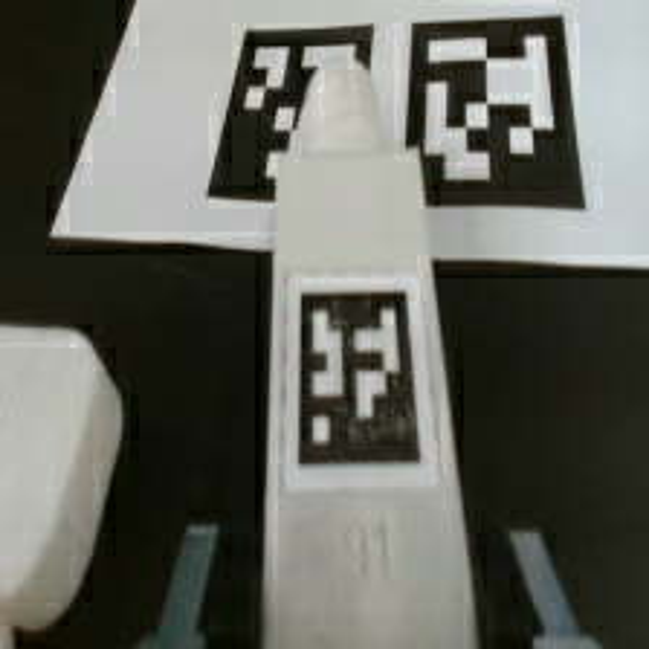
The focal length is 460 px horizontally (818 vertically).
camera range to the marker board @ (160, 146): 6 inches
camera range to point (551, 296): 5 inches
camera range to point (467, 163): 5 inches
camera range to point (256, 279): 5 inches
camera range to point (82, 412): 4 inches
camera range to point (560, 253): 5 inches
